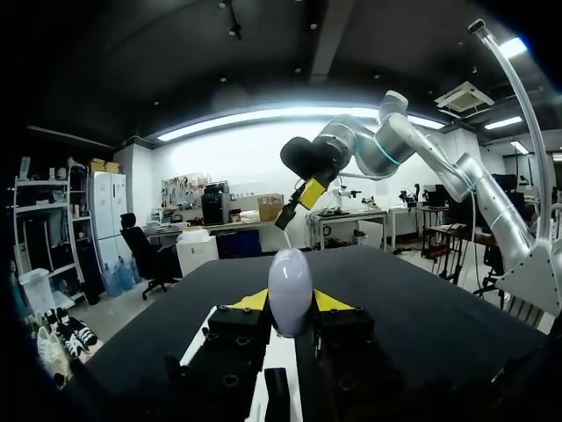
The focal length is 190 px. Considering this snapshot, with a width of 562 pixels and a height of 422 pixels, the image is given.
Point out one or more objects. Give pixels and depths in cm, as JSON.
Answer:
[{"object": "case", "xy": [290, 294], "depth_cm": 8.7}]

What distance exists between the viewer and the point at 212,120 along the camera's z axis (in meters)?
2.54

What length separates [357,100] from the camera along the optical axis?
100.15 inches

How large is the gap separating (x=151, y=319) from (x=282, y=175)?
2.97m

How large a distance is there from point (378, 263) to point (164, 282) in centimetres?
249.8

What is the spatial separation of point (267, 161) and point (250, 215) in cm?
107.9

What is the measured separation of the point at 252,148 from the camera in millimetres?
3037

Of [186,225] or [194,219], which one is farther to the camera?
[194,219]

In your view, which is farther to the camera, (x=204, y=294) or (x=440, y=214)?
(x=440, y=214)

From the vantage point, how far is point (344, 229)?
10.617 ft

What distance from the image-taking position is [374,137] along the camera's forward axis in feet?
1.26

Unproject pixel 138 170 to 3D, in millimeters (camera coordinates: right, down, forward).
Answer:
(-3048, -989, 2577)

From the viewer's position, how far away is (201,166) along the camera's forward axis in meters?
3.03

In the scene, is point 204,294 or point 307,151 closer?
point 307,151

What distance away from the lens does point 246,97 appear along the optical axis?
251.3cm

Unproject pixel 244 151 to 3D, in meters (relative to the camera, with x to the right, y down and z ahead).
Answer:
(-0.871, -1.233, 3.037)

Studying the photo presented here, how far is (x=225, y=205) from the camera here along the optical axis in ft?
8.79

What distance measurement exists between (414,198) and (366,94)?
6.501ft
